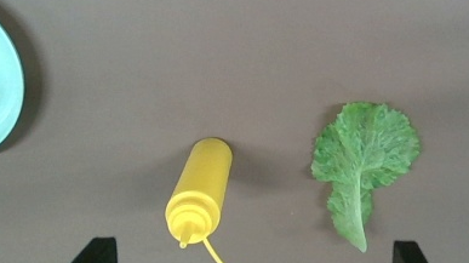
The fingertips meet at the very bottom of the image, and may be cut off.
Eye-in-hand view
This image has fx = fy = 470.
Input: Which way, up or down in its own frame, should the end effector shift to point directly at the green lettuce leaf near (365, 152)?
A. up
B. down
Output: B
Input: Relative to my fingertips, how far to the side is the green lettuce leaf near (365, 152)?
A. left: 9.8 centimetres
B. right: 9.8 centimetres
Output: B
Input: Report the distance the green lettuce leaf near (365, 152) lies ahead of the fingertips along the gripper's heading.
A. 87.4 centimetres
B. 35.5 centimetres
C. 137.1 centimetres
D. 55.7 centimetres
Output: B
